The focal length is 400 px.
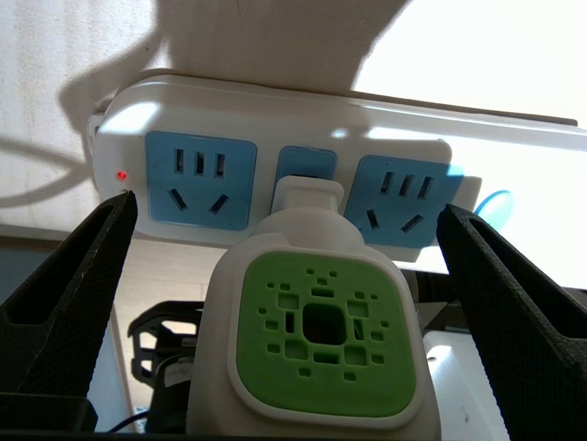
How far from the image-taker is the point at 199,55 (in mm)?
123

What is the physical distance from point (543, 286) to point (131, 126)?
116mm

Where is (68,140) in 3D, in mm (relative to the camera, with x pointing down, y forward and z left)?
(-28, 135, 79)

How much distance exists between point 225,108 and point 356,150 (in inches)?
1.62

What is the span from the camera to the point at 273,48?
124 mm

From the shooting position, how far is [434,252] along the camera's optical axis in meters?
0.148

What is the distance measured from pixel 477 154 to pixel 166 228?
0.103 meters

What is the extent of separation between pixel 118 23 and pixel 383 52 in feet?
0.264

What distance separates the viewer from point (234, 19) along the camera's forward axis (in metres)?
0.118

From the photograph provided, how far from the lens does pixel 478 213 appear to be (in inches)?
5.50

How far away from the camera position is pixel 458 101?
13.7 cm

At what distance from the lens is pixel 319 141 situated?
0.122m

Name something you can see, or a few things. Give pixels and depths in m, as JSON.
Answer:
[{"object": "strip", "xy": [293, 160], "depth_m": 0.124}]

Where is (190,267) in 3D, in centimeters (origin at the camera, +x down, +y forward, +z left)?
(2.1, 17.8, 4.7)

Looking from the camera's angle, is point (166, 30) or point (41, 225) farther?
point (41, 225)

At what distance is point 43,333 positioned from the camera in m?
0.071

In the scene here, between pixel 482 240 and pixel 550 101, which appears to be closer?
pixel 482 240
